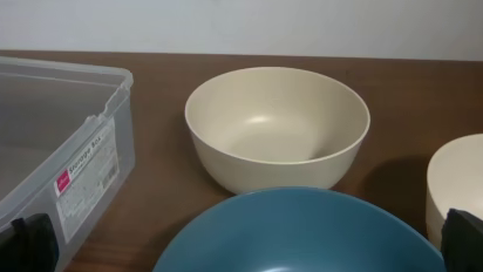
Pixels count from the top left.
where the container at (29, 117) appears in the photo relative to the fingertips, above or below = above
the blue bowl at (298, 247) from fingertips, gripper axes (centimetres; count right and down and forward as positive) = [4.0, 13.5, 12.4]
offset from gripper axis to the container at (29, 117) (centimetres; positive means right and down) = [-21.2, 10.7]
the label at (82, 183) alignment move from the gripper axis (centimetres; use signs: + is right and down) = [-11.2, 9.7]
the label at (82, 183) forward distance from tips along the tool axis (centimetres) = 14.5
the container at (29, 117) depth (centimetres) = 37.9
